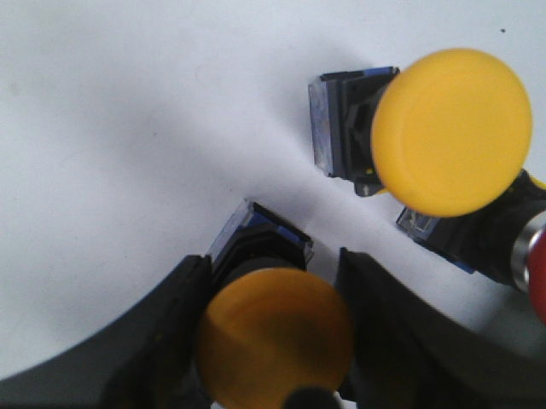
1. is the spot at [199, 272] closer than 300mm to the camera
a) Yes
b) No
a
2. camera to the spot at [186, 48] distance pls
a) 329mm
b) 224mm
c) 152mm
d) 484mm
c
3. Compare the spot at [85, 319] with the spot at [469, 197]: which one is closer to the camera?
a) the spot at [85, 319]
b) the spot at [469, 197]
b
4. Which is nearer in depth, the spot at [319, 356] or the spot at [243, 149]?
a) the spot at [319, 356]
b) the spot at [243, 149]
a
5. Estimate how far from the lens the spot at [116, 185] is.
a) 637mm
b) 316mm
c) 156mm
c
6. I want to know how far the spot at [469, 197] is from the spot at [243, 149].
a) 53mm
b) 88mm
b
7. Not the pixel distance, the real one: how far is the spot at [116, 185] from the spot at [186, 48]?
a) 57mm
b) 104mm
a
